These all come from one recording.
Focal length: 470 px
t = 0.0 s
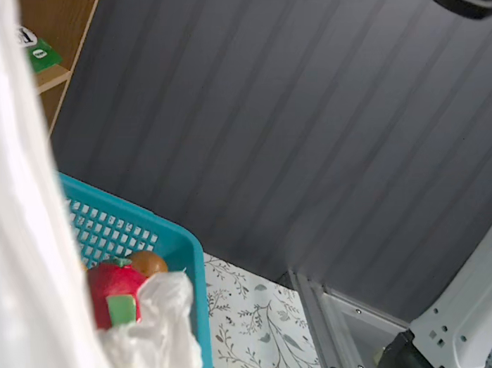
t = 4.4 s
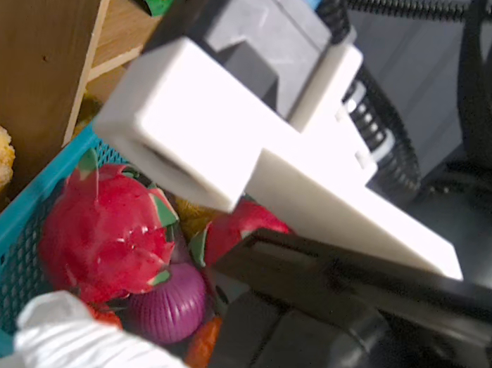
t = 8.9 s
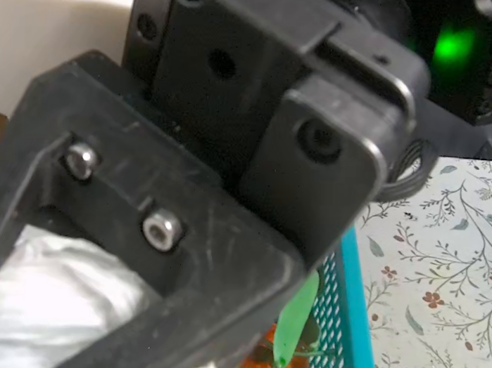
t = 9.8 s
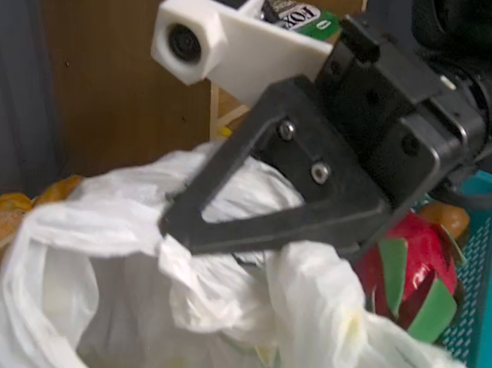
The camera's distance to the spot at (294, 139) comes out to 18.8 cm.
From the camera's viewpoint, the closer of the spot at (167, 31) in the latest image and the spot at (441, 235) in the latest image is the spot at (167, 31) in the latest image.
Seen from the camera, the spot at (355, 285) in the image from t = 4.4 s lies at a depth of 13.3 cm.
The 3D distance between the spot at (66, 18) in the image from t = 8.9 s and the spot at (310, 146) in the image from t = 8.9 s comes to 7.3 cm.
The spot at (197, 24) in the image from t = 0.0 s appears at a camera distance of 67.0 cm.
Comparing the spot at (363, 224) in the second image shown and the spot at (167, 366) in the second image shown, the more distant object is the spot at (363, 224) in the second image shown.
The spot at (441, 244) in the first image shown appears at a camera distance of 86.4 cm.
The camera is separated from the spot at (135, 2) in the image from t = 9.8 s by 43.4 cm.
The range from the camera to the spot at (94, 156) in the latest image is 59.3 cm.
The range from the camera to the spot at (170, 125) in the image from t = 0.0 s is 72.4 cm.
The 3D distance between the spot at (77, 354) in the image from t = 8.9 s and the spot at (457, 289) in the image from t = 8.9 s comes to 49.2 cm.
